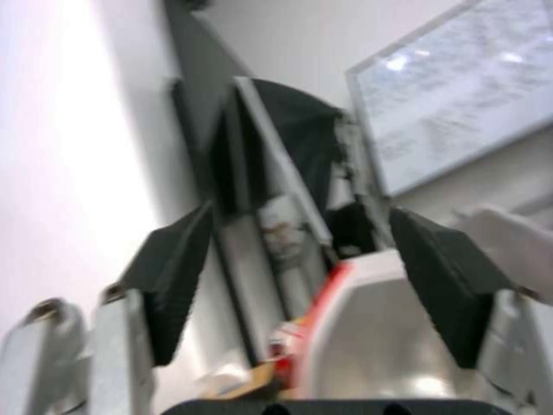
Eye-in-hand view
**what is distance of pixel x=137, y=187 to the camera
I need it in centimetres.**
77

**closer to camera: pixel x=26, y=227 or pixel x=464, y=29?**
pixel x=26, y=227

**Distance, pixel x=464, y=29 to pixel x=84, y=192, in centimetres?**
258

**what is distance of pixel x=23, y=41 to the camera
I need it in centimetres.**
78

**Determine whether pixel x=49, y=132 is positioned at a distance of less than 160 centimetres from the camera. (Y/N)**
Y

